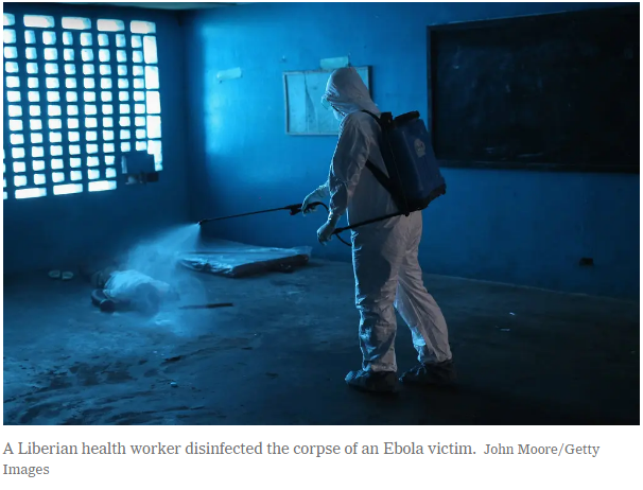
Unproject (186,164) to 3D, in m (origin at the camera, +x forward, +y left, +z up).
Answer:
(8.32, 1.45, 0.86)

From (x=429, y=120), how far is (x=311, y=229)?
64.9 inches

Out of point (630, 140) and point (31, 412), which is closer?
point (31, 412)

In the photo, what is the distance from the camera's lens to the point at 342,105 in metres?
3.71

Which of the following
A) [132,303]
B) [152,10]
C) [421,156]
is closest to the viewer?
[421,156]

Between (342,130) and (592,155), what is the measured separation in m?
2.55

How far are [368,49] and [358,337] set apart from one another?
2.89 meters

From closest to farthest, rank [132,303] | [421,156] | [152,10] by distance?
[421,156] → [132,303] → [152,10]

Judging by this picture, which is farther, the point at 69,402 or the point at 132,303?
the point at 132,303

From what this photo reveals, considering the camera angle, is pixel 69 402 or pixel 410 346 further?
pixel 410 346

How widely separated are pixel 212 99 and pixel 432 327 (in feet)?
15.9

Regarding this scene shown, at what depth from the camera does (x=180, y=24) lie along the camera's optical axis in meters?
8.03

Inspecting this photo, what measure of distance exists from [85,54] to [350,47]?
2.52 metres

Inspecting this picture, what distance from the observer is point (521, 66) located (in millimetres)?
5660

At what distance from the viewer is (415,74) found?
20.6ft

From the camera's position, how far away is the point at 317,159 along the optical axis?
279 inches

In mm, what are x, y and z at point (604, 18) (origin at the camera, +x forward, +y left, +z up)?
(5207, -1895, 1518)

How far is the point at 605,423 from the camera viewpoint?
3324mm

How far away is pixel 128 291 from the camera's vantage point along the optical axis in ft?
17.9

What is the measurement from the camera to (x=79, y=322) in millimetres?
5172

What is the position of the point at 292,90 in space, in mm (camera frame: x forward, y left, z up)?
(7203, 270, 1431)

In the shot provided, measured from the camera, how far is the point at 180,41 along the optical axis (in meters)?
8.07

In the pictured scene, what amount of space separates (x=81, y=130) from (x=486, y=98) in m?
3.79
